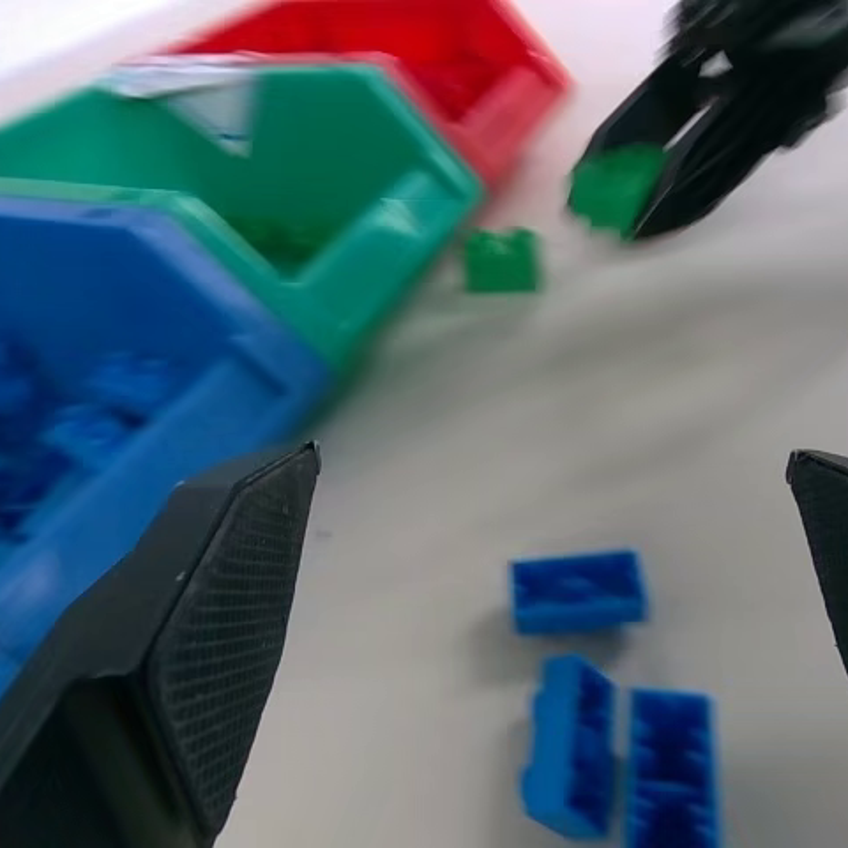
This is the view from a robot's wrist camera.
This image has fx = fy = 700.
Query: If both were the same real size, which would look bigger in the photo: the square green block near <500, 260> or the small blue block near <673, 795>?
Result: the small blue block
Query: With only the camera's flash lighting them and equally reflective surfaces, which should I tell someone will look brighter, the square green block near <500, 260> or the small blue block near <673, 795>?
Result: the small blue block
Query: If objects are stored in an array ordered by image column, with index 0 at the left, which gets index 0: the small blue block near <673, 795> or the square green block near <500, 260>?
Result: the square green block
